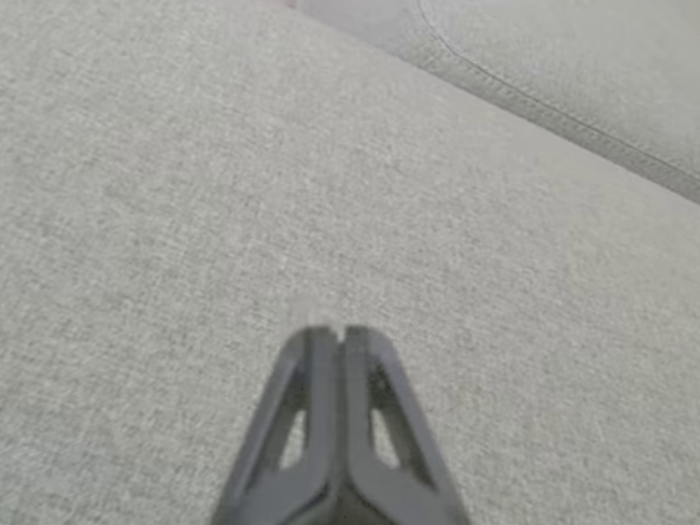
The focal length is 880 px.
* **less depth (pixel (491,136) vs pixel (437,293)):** Pixel (437,293)
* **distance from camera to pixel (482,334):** 25 cm
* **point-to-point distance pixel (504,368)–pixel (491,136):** 17 cm
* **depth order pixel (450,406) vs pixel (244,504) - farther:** Pixel (450,406)
